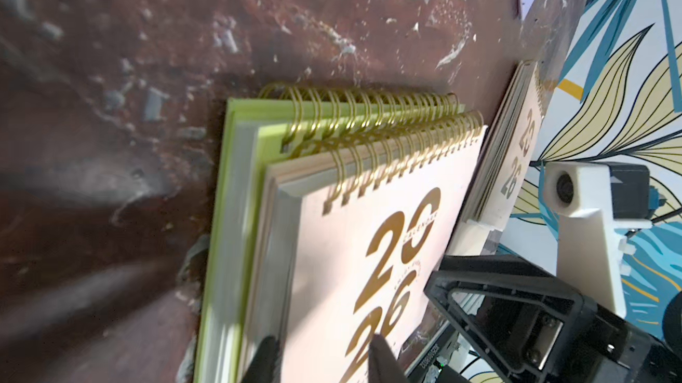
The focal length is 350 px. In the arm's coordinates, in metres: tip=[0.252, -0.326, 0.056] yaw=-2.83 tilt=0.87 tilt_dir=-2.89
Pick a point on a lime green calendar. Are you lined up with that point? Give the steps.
Lime green calendar: pixel (214, 273)
Going straight down, the gripper lands at: (300, 329)
Gap right in the picture: about -0.010 m
Gap up in the picture: about 0.012 m
Picture right, in the arm's axes = (cos(yaw), sin(yaw)) = (cos(-2.83), sin(-2.83)) = (-0.952, -0.307)
Picture up, in the arm's axes = (-sin(yaw), cos(yaw)) = (0.307, -0.952)
Move = gap right * picture right + gap up * picture up = -0.010 * (-0.952, -0.307) + 0.012 * (0.307, -0.952) = (0.013, -0.008) m
Goal = tip + move = (0.252, -0.326) + (0.013, -0.008) = (0.265, -0.334) m
Length of the move = sqrt(0.013^2 + (-0.008)^2) = 0.015 m
Lined up (within 0.02 m)? 0.015 < 0.02, so yes
